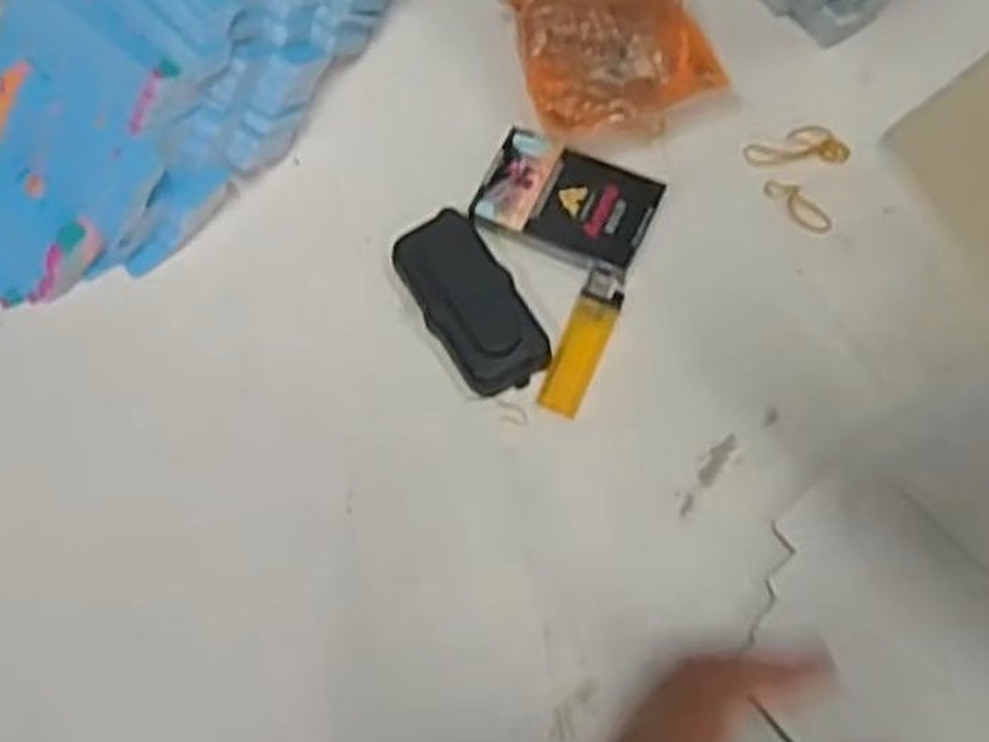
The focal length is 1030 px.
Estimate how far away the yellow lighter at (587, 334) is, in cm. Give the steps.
Edge pixels: (612, 271), (552, 413)
Real span ≈ 8.5 cm
Span in pixels = sqrt((612 - 552)^2 + (413 - 271)^2) = 154 px
Distance = focal length * real span / span in pixels = 1030 * 8.5 / 154 = 56.9 cm
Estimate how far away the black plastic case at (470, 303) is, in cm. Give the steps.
Edge pixels: (420, 224), (523, 388)
Real span ≈ 10.8 cm
Span in pixels = sqrt((523 - 420)^2 + (388 - 224)^2) = 194 px
Distance = focal length * real span / span in pixels = 1030 * 10.8 / 194 = 57.3 cm
